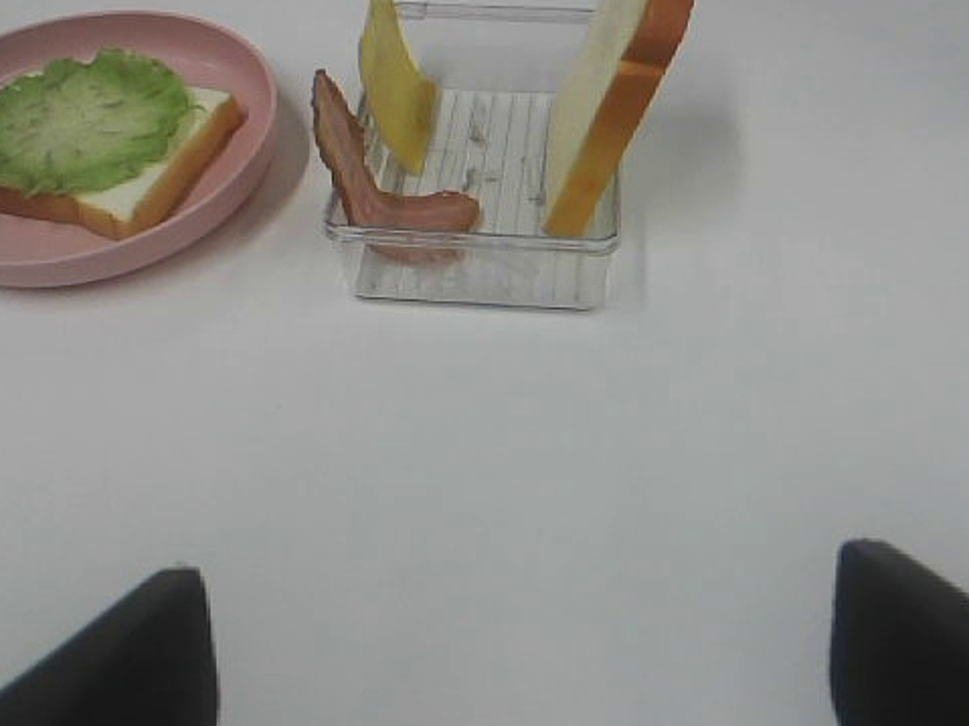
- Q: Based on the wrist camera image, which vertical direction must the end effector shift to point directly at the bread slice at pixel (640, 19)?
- Up
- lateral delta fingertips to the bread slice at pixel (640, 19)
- Right: 62 mm
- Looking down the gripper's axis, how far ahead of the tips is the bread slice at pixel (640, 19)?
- About 343 mm
